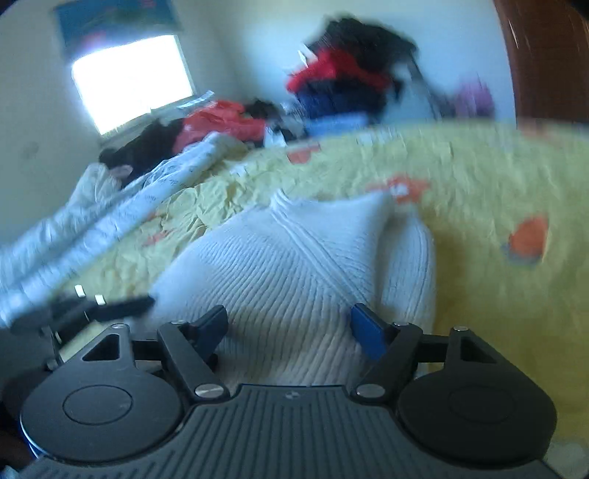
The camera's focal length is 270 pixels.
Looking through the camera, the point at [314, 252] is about 0.194 m away.
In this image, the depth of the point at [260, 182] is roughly 0.549 m.
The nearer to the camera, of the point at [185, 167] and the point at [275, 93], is the point at [185, 167].
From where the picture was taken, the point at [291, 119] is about 0.905 m away.
